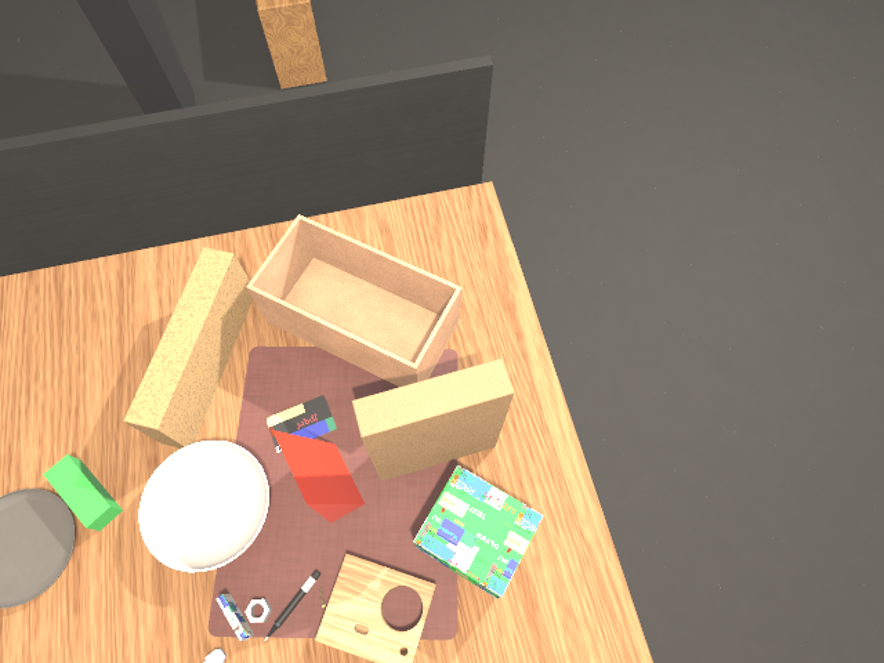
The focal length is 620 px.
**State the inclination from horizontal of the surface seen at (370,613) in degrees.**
about 0°

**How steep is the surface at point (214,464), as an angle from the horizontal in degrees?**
about 33°

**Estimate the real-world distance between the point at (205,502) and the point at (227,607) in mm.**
about 140 millimeters

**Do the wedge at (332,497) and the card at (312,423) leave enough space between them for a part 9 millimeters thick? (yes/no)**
yes

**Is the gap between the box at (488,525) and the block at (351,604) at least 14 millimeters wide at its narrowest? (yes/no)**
yes

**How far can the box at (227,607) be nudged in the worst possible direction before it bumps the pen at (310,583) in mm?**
about 16 millimeters

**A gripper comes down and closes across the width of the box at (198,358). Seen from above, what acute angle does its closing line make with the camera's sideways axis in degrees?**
about 13°

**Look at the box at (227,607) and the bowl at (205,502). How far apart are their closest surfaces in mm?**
about 31 millimeters

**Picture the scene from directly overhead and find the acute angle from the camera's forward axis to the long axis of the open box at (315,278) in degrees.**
about 64°

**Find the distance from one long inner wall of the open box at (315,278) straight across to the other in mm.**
about 119 millimeters

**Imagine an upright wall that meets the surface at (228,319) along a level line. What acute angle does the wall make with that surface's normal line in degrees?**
about 90°

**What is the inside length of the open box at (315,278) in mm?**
about 245 millimeters

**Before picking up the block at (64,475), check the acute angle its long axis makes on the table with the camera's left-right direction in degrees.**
about 43°

